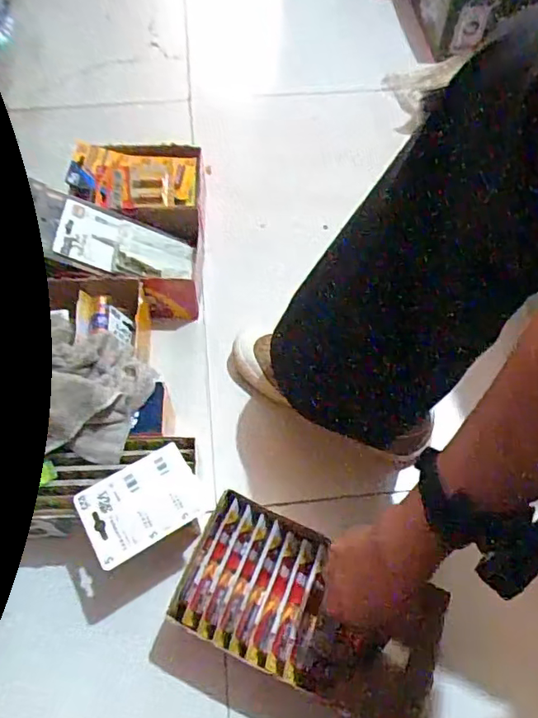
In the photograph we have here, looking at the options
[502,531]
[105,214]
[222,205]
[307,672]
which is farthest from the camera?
[222,205]

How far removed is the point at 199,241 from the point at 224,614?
0.52m

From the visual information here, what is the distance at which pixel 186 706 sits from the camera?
1.904 ft

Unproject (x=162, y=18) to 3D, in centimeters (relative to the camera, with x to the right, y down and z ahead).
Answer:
(-22.7, -72.8, 119.3)

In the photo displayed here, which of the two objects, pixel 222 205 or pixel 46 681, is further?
pixel 222 205

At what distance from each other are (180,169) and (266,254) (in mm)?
182

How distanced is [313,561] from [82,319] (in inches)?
16.29

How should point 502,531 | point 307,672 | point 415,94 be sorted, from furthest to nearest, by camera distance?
point 415,94, point 307,672, point 502,531

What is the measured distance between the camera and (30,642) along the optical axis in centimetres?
59.1

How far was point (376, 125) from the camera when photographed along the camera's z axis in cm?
103.2

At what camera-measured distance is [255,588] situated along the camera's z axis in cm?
56.2

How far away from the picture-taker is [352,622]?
1.823 feet

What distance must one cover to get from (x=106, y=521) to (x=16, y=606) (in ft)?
0.52

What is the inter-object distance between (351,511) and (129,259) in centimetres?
42.8

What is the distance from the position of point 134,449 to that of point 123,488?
0.173 feet

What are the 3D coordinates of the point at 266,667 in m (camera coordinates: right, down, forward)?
(-0.003, 0.292, 0.529)

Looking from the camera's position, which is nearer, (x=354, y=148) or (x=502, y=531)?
(x=502, y=531)

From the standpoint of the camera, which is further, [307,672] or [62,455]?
[62,455]

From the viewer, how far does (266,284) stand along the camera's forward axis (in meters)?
0.86

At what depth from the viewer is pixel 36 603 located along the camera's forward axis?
609 millimetres

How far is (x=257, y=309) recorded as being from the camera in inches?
33.32

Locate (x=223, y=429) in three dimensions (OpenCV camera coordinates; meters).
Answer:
(-0.066, 0.102, 0.808)

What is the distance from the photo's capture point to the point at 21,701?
562mm
